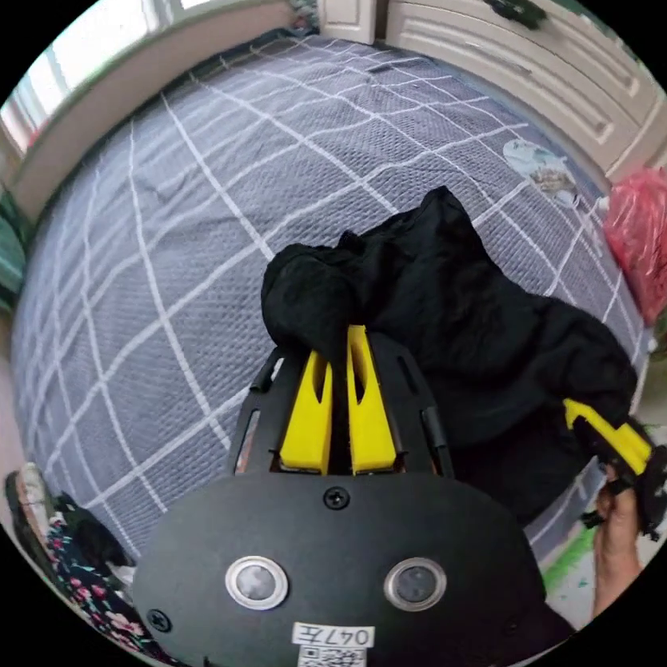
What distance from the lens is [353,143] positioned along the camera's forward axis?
0.313 metres

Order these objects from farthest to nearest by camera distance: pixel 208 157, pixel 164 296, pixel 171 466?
pixel 208 157
pixel 164 296
pixel 171 466

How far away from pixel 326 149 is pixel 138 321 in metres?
0.422

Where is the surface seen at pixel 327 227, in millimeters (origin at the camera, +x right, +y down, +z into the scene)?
(-9, -141, 281)

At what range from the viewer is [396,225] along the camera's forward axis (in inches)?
10.38

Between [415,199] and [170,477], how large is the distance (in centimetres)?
53.3

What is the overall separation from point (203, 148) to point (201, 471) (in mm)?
614

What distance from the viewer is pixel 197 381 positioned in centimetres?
25.6

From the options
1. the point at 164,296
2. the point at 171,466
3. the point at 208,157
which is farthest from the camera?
the point at 208,157

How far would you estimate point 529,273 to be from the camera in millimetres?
255

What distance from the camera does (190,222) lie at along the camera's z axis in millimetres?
308

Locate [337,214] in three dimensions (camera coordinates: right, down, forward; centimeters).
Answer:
(0.4, -16.3, 28.4)

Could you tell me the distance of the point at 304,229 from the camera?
0.282 meters

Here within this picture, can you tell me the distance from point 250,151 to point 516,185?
52.4cm

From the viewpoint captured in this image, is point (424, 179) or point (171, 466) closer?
point (171, 466)

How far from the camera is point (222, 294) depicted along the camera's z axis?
277 millimetres

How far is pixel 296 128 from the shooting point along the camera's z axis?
1.093 feet

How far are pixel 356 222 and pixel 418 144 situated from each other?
0.806 ft

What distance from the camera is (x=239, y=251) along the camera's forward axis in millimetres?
287

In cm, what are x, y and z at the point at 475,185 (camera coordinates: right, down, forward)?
(24.6, -25.6, 29.1)

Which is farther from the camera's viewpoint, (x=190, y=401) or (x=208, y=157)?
(x=208, y=157)

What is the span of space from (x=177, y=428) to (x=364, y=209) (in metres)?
0.390
